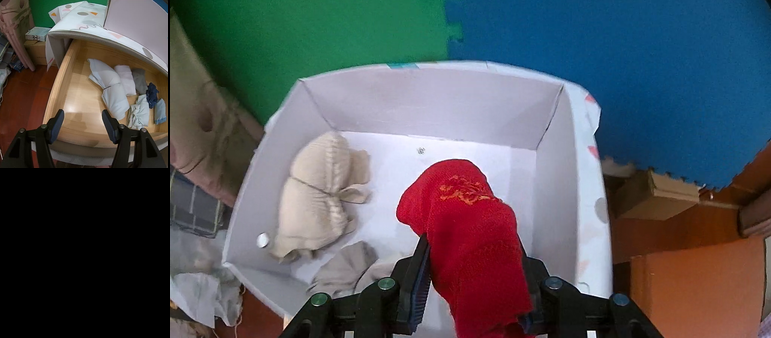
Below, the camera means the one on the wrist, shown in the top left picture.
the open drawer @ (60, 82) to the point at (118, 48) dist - 128 millimetres
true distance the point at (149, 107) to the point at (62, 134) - 272 millimetres
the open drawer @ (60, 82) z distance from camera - 152 millimetres
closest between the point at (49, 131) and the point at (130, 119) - the point at (49, 131)
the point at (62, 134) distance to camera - 115 millimetres
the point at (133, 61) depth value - 276 millimetres
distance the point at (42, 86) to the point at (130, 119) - 587 millimetres
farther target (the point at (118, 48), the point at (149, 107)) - the point at (149, 107)
